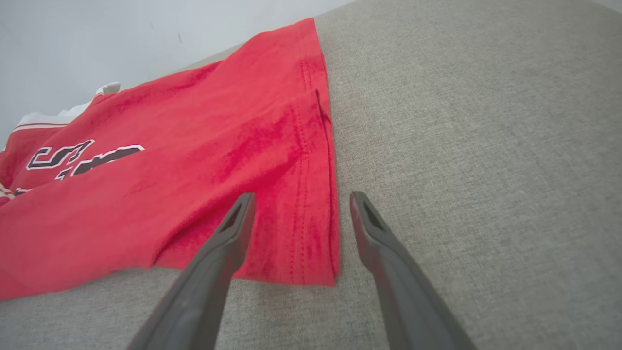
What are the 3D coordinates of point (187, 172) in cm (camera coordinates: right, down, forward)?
(-8.3, -1.4, 15.9)

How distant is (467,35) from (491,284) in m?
0.187

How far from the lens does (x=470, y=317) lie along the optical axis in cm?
9.0

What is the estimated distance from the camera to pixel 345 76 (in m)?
0.185

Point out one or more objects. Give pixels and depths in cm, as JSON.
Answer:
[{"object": "red hem", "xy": [311, 234], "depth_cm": 12.2}]

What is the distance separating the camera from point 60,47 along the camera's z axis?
16.11 inches

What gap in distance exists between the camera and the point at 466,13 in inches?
7.88

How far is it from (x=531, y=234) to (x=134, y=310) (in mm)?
197

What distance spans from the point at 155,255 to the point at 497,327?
0.550ft

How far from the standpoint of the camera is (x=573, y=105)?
0.124m

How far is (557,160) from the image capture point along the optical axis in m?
0.110

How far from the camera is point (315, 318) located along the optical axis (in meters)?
0.104

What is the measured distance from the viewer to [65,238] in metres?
0.157

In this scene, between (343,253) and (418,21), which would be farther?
(418,21)

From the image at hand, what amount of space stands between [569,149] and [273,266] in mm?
156

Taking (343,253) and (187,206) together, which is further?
(187,206)

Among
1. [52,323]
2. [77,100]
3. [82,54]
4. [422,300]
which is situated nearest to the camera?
[422,300]

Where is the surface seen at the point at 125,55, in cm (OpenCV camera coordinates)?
(-35.3, -26.2, 43.5)
